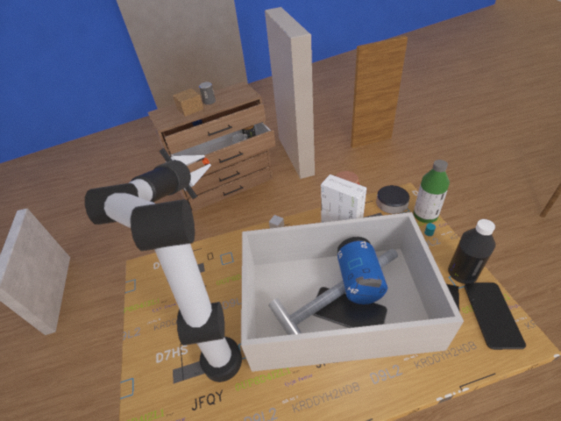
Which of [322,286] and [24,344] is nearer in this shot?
[322,286]

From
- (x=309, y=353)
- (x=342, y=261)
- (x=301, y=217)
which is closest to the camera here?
(x=309, y=353)

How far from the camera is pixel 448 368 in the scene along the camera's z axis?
0.643 meters

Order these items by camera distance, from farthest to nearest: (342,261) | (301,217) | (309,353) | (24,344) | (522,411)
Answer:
(24,344) → (522,411) → (301,217) → (342,261) → (309,353)

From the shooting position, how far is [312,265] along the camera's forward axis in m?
0.832

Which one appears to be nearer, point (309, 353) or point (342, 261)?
point (309, 353)

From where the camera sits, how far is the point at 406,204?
911 millimetres

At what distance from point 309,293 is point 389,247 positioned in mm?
228

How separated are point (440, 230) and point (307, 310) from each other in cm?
41.7

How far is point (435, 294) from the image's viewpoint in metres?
0.664

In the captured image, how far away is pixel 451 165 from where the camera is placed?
2.433m

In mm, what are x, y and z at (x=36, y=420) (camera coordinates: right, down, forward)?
(-1071, 921, 1506)

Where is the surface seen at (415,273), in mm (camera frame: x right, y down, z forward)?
(298, 138, 755)

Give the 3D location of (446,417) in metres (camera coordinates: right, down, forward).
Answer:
(0.664, 0.828, 1.372)

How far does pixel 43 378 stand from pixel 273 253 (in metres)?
1.544

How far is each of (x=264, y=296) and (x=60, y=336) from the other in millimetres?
1557

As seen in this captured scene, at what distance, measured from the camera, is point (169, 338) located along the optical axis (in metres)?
0.736

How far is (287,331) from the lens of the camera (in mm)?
693

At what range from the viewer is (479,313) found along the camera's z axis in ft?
2.309

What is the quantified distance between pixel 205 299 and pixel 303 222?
1.492ft

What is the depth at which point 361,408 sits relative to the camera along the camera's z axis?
611 mm

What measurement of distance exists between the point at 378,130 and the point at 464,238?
6.780 ft
